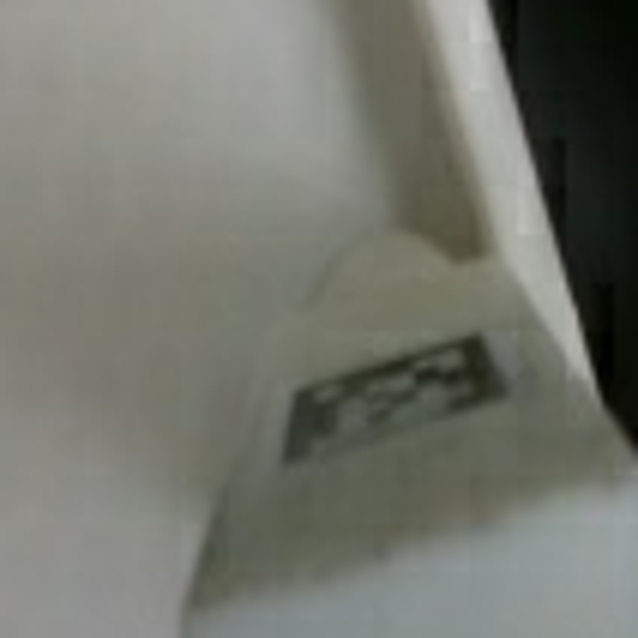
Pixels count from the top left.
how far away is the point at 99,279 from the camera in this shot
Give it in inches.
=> About 6 in.
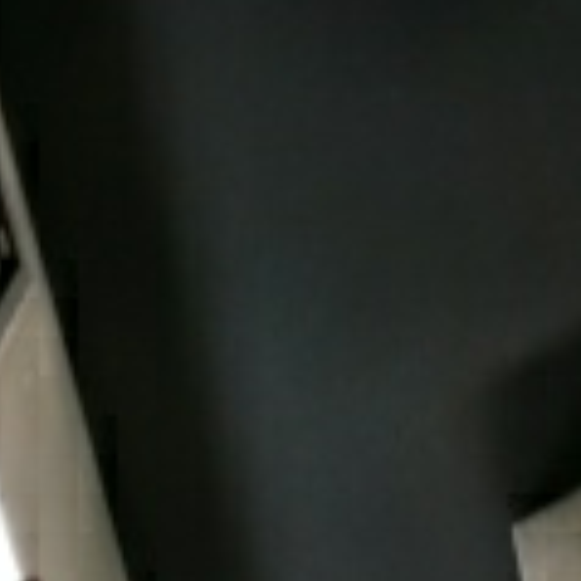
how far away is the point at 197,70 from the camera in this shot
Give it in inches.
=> About 5 in.
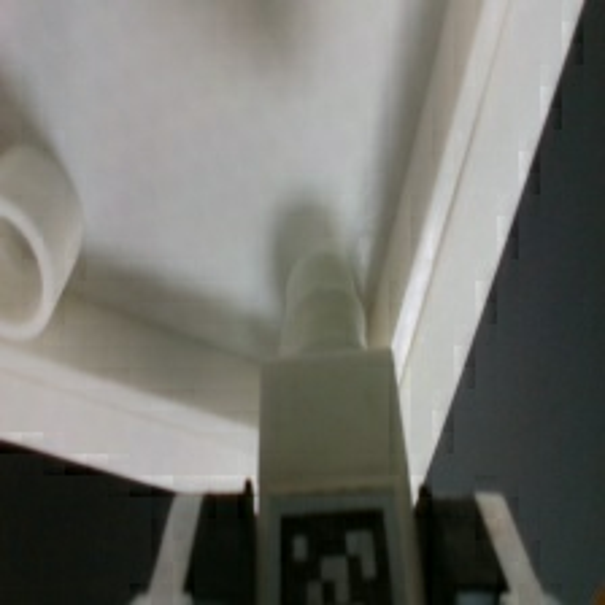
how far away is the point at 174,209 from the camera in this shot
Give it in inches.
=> About 6 in.
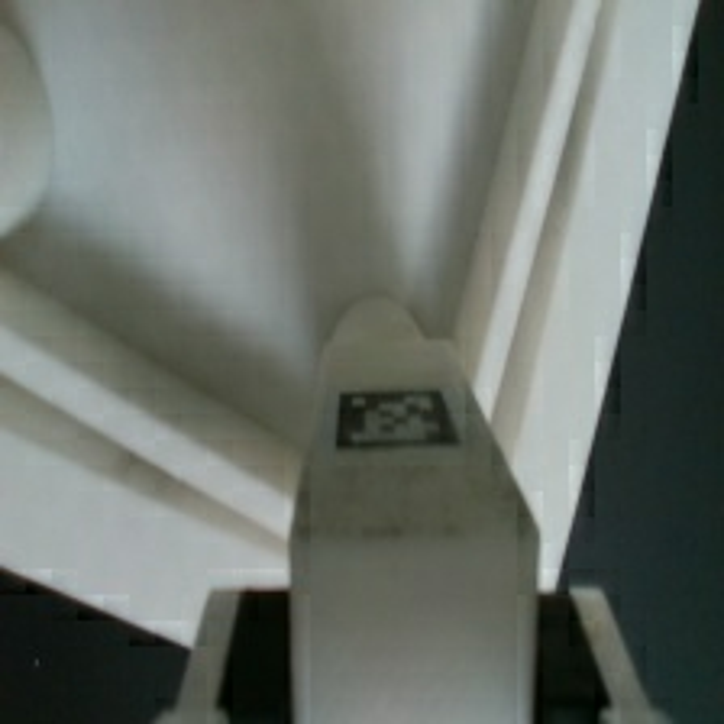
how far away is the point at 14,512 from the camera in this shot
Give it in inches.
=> About 5 in.
